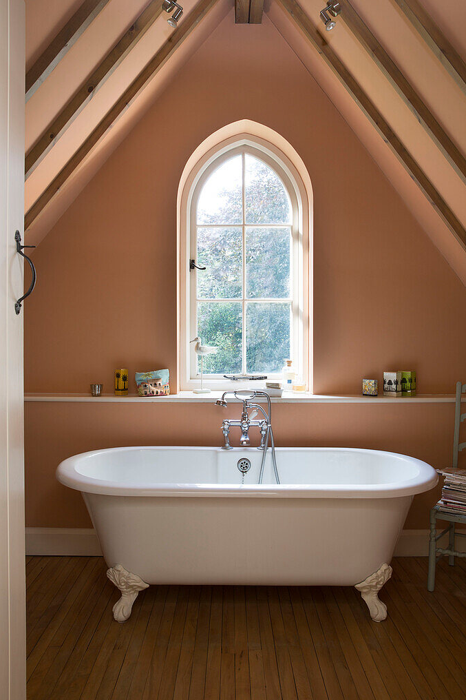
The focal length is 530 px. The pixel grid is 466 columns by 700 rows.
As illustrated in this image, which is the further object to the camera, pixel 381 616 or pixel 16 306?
pixel 381 616

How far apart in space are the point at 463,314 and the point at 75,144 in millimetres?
2357

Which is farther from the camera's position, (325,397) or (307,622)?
(325,397)

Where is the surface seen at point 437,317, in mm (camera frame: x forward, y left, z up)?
(3164, -1220, 196)

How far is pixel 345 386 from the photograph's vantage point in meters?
3.21

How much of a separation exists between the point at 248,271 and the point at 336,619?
2.05m

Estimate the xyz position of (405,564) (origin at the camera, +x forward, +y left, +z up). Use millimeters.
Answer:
(2917, -938, -1168)

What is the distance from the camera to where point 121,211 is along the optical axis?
10.5 ft

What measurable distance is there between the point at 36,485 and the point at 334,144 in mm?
2675

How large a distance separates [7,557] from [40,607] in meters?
1.41

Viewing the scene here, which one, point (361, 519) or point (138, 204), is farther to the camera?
point (138, 204)

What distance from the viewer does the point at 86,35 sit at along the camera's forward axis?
6.55 ft

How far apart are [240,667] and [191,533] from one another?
0.53 metres

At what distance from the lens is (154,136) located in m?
3.19

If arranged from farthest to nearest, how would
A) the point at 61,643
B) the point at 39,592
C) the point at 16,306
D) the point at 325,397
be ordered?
1. the point at 325,397
2. the point at 39,592
3. the point at 61,643
4. the point at 16,306

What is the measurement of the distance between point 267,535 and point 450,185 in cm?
181

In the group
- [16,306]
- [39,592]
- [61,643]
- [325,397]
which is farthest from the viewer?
[325,397]

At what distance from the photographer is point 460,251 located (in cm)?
287

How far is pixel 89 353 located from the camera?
3.21 m

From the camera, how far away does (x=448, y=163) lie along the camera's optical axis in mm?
2339

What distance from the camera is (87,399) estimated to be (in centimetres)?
305

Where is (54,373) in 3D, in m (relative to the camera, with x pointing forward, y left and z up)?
(3.20, 1.07, -0.14)

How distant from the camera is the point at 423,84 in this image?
2.14m
